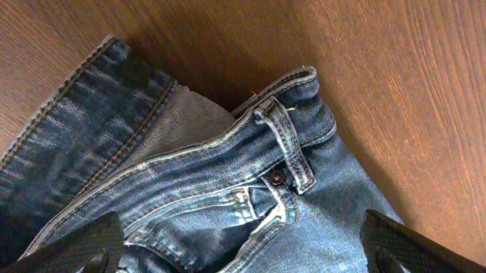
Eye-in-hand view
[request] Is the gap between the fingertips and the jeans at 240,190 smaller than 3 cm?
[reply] Nope.
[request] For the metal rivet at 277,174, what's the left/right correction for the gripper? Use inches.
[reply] 0.8 in right.
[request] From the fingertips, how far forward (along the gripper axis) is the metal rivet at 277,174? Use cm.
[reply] 4.5 cm.
